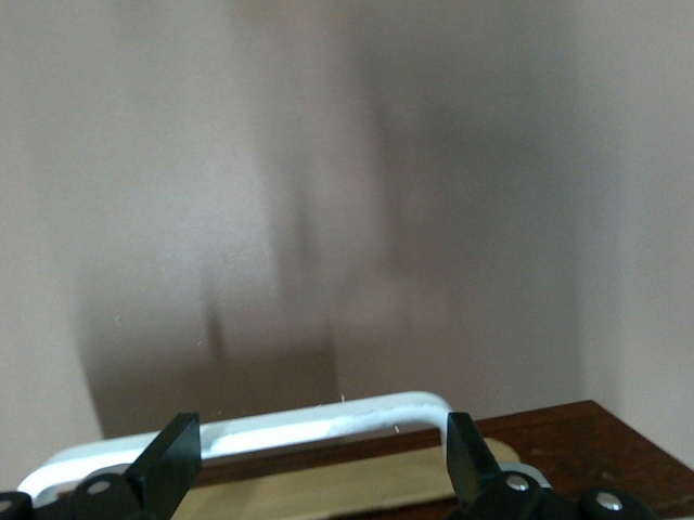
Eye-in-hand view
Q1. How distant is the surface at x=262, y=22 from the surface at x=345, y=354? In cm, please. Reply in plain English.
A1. Somewhere around 22.6 centimeters.

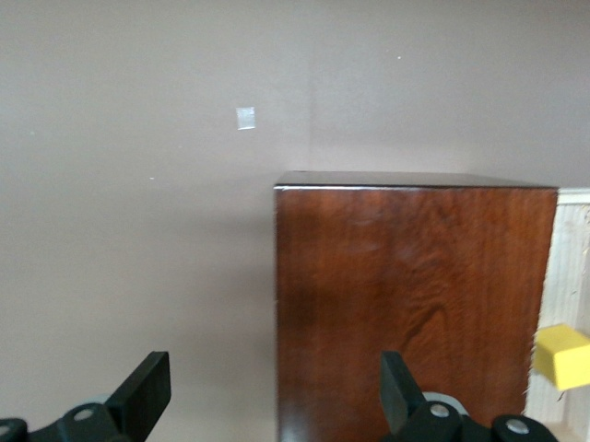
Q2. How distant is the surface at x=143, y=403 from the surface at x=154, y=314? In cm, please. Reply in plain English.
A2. Somewhere around 48.5 centimeters.

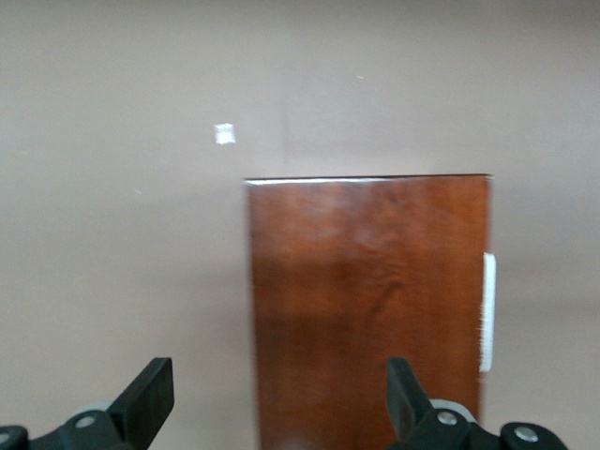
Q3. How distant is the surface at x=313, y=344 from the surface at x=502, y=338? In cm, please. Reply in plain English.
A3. Somewhere around 40.7 centimeters.

